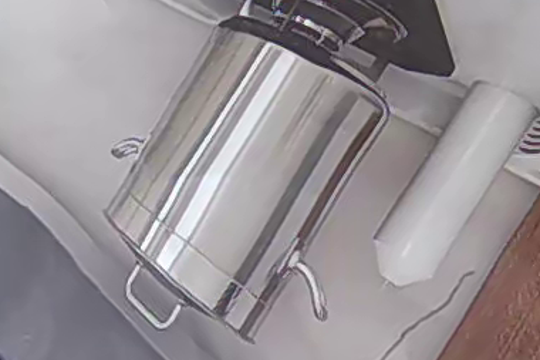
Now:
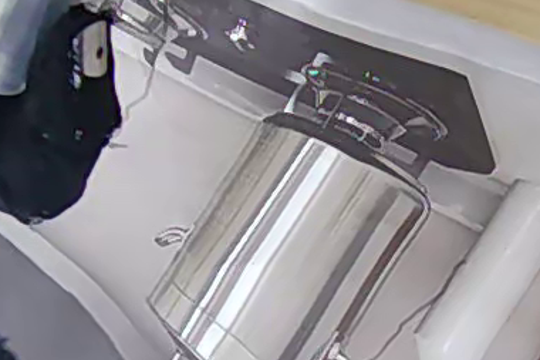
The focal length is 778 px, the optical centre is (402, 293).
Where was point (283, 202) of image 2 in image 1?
[241, 109]
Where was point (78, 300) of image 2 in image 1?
[35, 214]
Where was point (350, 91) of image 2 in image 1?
out of view
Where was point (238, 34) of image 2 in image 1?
out of view
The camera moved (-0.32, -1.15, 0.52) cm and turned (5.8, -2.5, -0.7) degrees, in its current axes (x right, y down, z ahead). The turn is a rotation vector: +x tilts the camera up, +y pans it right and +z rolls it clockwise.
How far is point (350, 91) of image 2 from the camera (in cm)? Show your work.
Match in image 1: out of view, so can't triangulate
Depth by eye ≈ 72.9 cm
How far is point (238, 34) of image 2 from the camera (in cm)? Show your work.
Match in image 1: out of view, so can't triangulate
Depth by eye ≈ 80.7 cm
